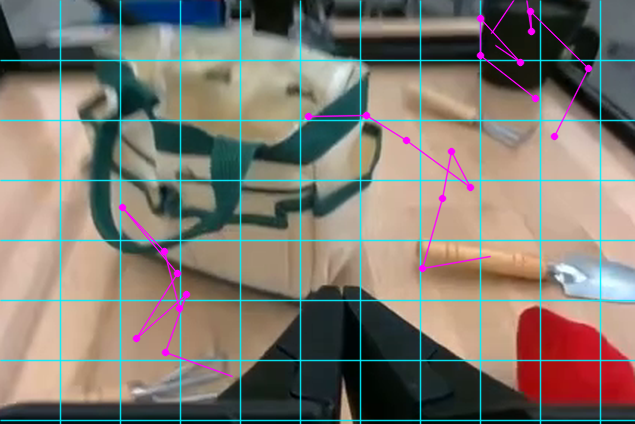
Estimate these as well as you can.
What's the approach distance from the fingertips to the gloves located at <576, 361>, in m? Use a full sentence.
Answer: To be level with the gloves located at <576, 361>, the gripper must still advance 0.109 m.
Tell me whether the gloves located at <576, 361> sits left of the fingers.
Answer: No.
